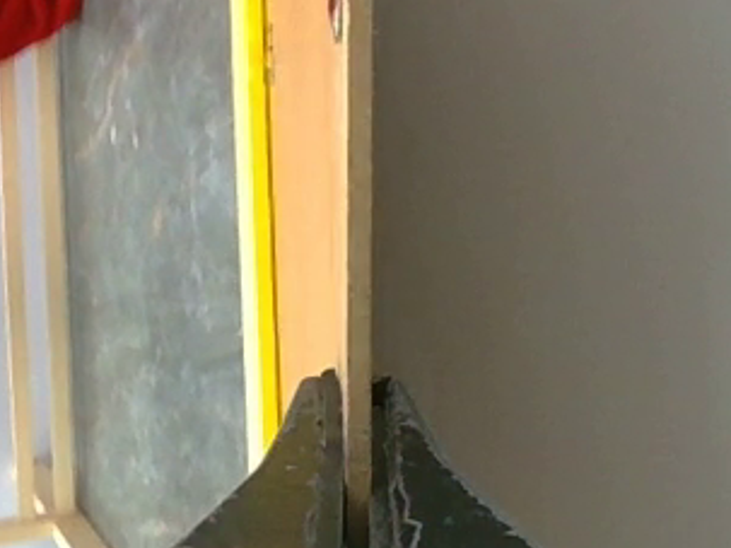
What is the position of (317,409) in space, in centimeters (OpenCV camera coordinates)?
(-0.6, 1.6, 12.7)

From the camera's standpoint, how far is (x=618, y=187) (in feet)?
0.810

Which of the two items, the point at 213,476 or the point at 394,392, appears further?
the point at 213,476

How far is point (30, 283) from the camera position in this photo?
2.501 feet

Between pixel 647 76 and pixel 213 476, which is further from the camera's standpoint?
pixel 213 476

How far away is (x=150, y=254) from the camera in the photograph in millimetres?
584

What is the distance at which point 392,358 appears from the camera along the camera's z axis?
345 mm

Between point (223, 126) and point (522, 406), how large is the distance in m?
0.238

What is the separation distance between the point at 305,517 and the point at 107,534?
2.184 feet

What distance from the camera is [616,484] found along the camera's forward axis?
0.254m

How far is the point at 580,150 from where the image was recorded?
10.20 inches

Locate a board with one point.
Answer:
(312, 184)

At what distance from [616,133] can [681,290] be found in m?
0.042

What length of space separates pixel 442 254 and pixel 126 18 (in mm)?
346

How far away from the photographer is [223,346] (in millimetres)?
490

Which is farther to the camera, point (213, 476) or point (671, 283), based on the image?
point (213, 476)

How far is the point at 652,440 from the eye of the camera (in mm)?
242

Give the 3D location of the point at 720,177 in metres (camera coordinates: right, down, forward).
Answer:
(0.075, -0.020, 0.219)
